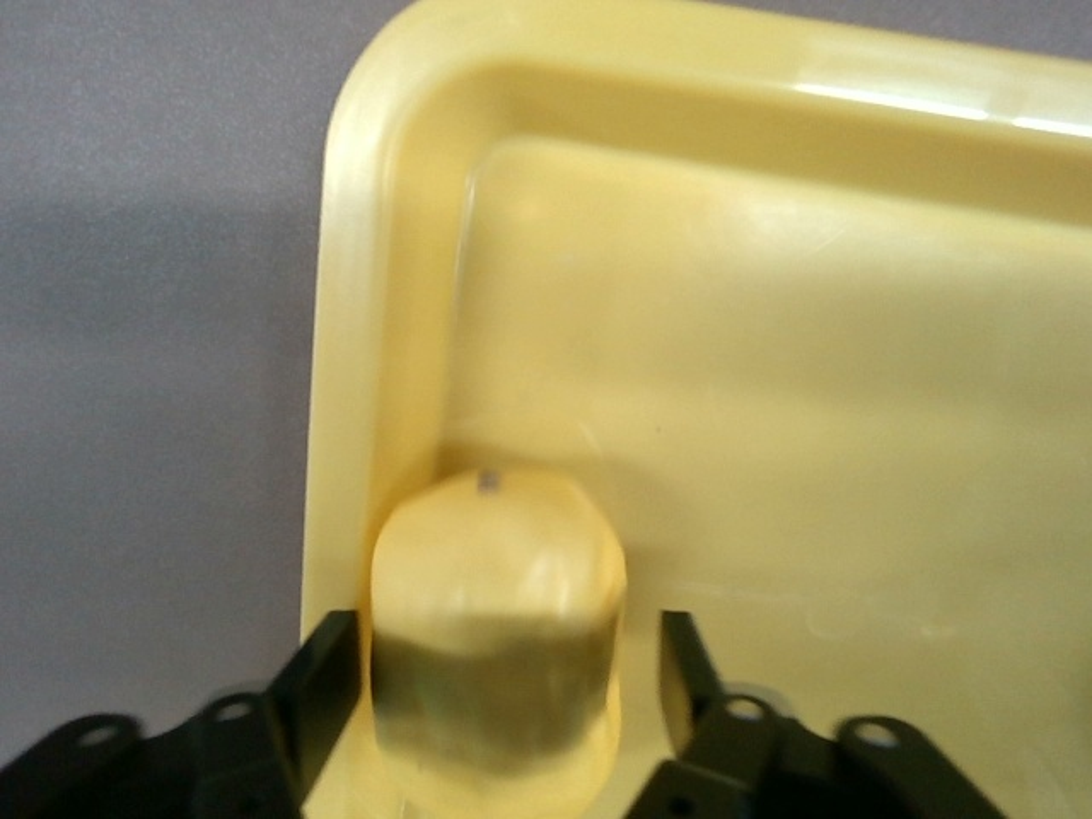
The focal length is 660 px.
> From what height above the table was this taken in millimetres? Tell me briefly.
The camera is 174 millimetres above the table.
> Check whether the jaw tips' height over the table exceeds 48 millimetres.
No
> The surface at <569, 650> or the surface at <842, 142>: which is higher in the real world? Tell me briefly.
Of the surface at <569, 650> and the surface at <842, 142>, the surface at <569, 650> is higher.
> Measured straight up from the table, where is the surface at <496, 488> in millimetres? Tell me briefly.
Relative to the table, the height of the surface at <496, 488> is 30 millimetres.
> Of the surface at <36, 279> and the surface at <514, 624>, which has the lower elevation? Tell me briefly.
Of the surface at <36, 279> and the surface at <514, 624>, the surface at <36, 279> is lower.
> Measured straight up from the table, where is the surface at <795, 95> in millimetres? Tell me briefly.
The surface at <795, 95> is 27 millimetres above the table.
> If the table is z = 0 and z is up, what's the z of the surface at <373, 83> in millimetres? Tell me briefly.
Relative to the table, the height of the surface at <373, 83> is 24 millimetres.
